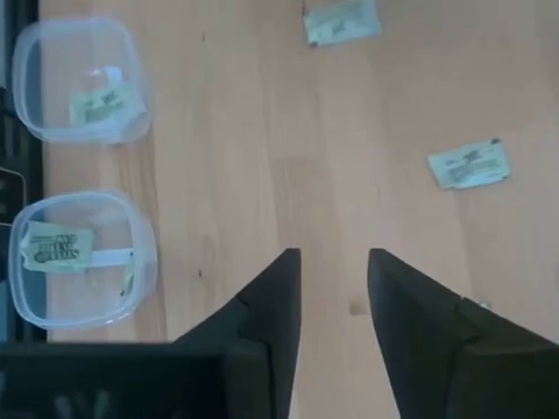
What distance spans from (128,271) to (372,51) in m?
0.260

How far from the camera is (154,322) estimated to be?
0.925 feet

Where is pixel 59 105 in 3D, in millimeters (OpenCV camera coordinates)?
(-180, -86, 314)

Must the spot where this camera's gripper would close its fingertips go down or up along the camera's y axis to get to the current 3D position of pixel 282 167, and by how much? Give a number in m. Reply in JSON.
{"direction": "up", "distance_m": 0.052}

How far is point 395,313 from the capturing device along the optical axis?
8.0 cm

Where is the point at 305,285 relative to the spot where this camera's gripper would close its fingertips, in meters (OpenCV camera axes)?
(0.005, 0.039, 0.174)

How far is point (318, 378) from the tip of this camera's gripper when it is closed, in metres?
0.194

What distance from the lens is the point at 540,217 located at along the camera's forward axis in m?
0.282

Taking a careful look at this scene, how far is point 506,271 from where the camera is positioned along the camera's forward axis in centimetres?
27.7

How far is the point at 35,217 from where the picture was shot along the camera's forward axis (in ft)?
0.808

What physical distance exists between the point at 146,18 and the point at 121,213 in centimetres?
17.0

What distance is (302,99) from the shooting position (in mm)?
306

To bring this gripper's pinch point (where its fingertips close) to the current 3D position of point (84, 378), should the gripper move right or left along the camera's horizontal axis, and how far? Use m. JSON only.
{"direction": "left", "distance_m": 0.033}

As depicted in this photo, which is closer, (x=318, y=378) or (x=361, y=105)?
(x=318, y=378)

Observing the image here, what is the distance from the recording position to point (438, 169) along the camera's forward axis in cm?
29.2

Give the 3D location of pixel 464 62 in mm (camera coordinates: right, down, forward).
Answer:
(153, -122, 305)

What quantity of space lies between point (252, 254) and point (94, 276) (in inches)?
4.70

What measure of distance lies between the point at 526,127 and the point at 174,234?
0.960 ft

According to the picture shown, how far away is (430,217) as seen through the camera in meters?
0.286

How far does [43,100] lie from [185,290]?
0.650ft

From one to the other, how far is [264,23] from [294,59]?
42 mm

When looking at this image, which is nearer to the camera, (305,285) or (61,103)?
(305,285)

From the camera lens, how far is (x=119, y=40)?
0.321 m

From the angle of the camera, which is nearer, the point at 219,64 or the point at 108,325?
the point at 108,325

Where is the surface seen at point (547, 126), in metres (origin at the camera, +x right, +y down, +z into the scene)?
(0.216, -0.067, 0.293)
